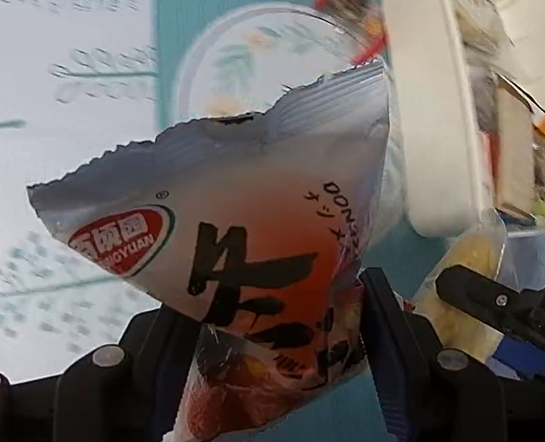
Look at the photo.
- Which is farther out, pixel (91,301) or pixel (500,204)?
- Pixel (500,204).
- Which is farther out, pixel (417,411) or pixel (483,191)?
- Pixel (483,191).
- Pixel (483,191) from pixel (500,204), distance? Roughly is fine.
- 7 centimetres.
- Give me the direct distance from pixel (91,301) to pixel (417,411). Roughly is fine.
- 21 centimetres.
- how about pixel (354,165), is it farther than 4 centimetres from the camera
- Yes.
